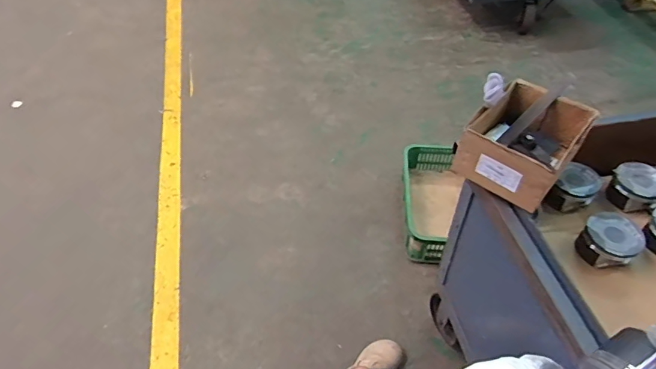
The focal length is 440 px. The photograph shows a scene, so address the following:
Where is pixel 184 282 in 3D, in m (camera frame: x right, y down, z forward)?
(-0.449, 0.306, 1.388)

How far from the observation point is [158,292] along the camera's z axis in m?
1.36

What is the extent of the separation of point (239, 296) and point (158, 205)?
1.648ft

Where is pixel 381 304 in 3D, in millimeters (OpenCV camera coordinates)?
(162, 367, 1350)

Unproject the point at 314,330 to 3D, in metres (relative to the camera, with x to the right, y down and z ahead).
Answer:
(-0.039, 0.422, 1.285)

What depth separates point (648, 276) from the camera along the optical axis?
79.0 cm

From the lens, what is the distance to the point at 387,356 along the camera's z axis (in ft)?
3.95

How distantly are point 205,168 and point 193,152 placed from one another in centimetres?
8.5

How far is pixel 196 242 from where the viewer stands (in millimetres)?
1496

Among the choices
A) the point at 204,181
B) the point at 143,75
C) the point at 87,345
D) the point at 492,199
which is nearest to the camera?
the point at 492,199

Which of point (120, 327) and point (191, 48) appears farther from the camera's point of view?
point (191, 48)

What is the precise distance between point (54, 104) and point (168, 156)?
0.73 meters

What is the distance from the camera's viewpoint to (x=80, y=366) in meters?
1.20

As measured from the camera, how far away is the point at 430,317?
1314 mm

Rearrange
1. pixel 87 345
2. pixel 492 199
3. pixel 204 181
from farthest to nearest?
pixel 204 181
pixel 87 345
pixel 492 199

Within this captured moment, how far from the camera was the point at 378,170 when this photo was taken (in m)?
1.73

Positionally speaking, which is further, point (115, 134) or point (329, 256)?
point (115, 134)

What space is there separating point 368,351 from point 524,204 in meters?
0.69

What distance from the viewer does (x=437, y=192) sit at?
1638 millimetres

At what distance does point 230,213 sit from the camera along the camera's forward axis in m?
1.58

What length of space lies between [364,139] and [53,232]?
3.981 ft

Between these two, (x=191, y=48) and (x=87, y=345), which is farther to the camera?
(x=191, y=48)

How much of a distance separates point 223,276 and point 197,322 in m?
0.16
